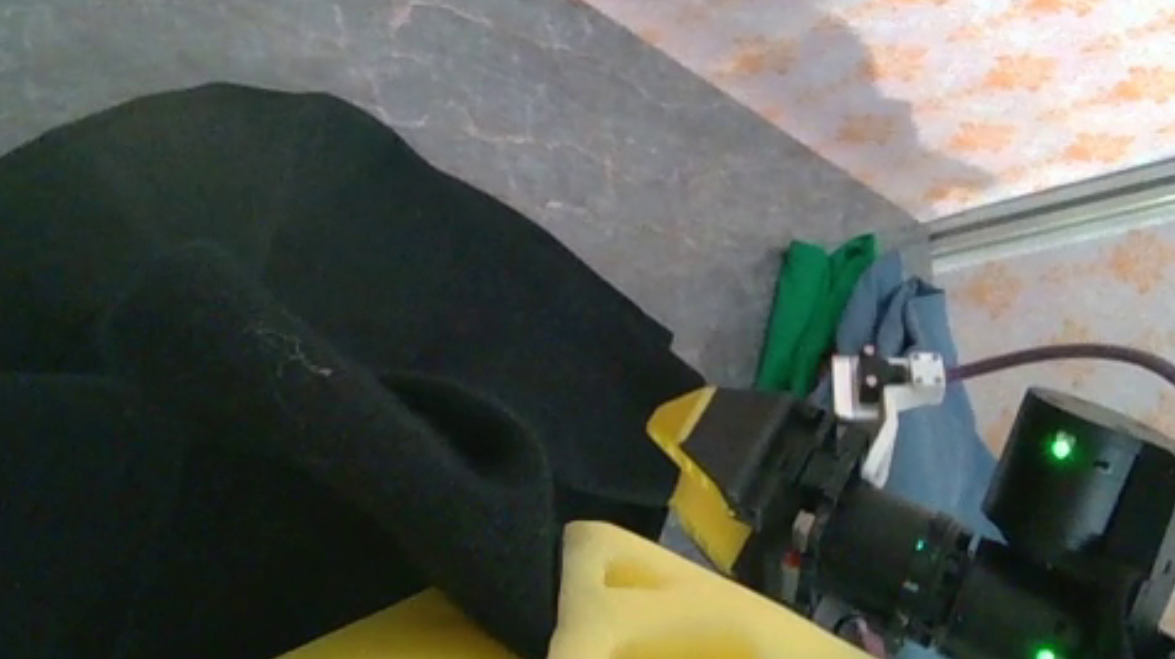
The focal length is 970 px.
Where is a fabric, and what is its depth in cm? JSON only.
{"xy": [815, 287], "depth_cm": 69.1}
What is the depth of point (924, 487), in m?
0.62
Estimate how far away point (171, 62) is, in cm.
42.9
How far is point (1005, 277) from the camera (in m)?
0.88
